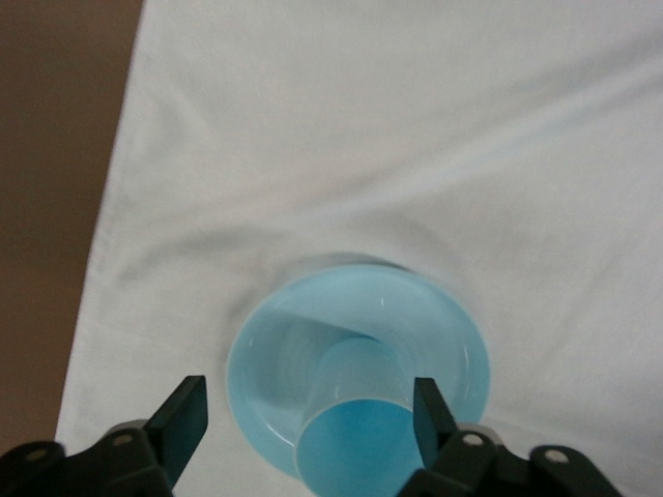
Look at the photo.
Is 0.4m more than the distance from the fingertips to the cloth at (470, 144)? Write 1 for yes and 0 for no. Answer: 1
